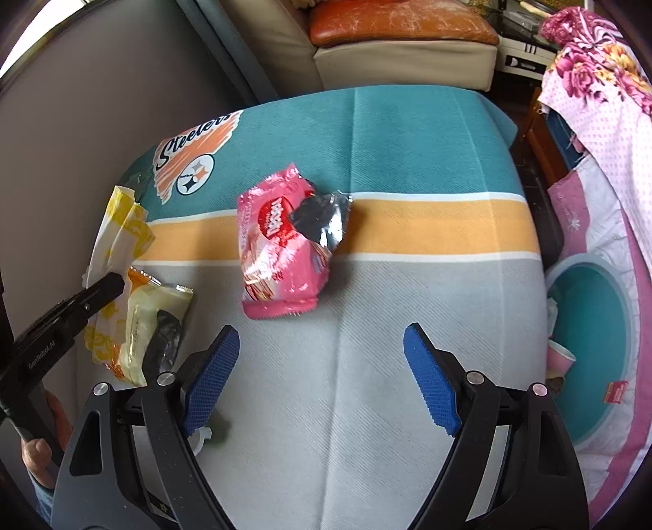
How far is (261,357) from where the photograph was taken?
17.8cm

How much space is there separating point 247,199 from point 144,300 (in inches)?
5.41

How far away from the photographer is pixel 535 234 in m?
0.151

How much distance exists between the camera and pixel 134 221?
144 millimetres

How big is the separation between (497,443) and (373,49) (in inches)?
35.67

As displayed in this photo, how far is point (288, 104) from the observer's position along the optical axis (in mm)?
259

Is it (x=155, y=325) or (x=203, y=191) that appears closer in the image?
(x=155, y=325)

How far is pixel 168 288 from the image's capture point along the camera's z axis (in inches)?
8.44

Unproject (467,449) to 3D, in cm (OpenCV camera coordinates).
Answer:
(3.7, 4.7, 4.2)

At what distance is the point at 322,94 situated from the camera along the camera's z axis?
25.1cm

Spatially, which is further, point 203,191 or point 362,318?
point 203,191

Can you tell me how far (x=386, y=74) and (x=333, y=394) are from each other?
2.932 feet

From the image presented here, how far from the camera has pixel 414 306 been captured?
160 mm

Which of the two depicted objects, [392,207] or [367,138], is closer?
[392,207]

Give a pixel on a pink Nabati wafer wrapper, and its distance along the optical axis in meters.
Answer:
(281,248), 0.156 meters

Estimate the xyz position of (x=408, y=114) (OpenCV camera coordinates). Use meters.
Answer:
(0.088, -0.151, 0.212)

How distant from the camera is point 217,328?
195 millimetres

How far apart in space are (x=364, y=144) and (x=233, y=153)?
151 mm

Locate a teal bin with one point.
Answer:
(591,325)
